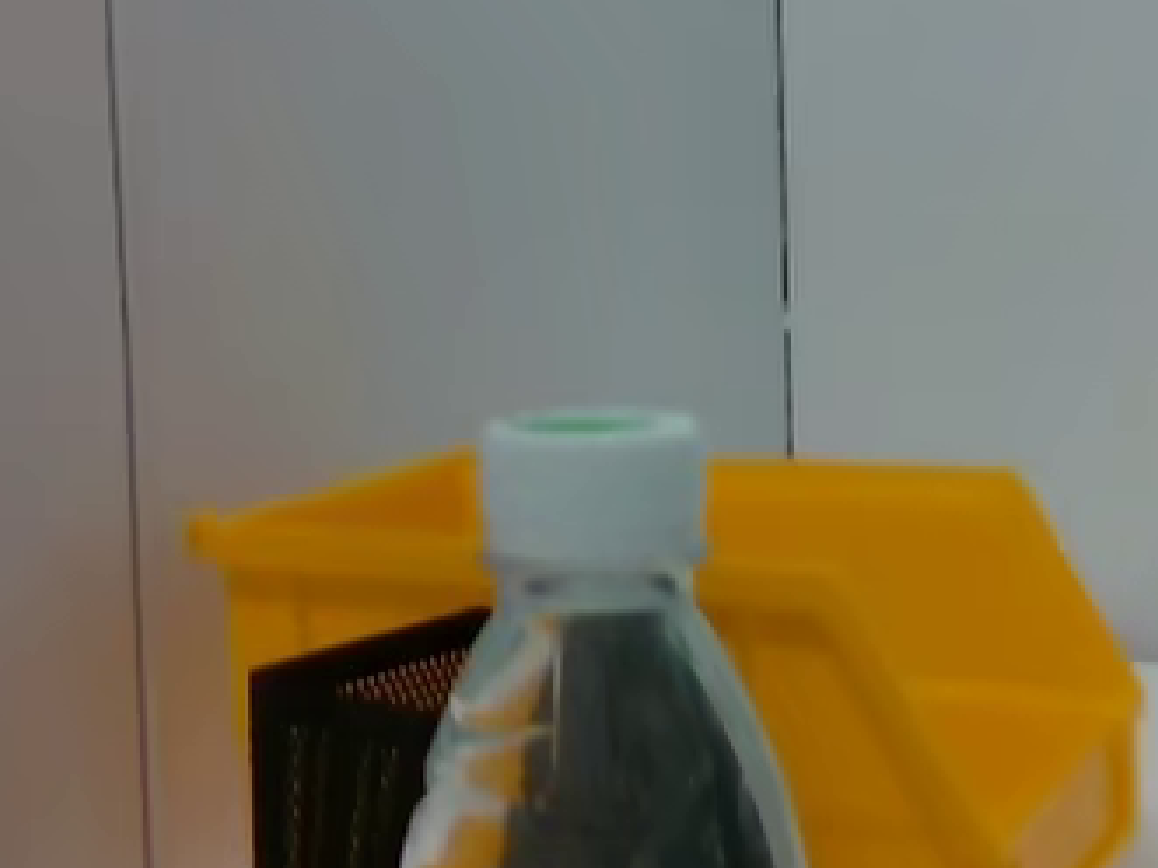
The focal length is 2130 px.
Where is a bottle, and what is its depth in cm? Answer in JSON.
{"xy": [596, 824], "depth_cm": 28.6}
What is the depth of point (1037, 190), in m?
0.914
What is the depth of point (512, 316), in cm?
78.4
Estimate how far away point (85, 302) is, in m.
0.603
